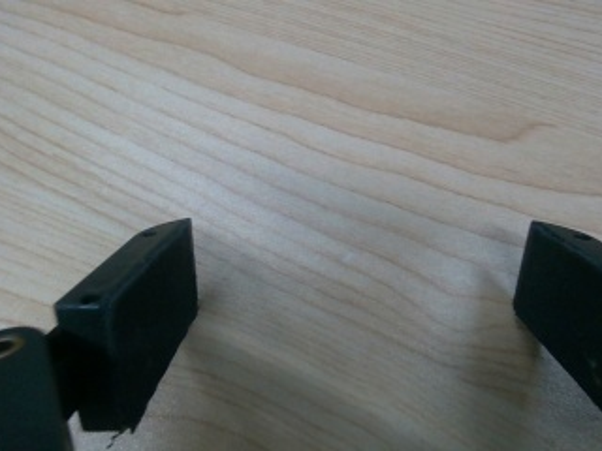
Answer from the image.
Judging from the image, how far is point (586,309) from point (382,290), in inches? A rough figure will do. 2 in
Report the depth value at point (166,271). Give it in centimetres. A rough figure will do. 8 cm
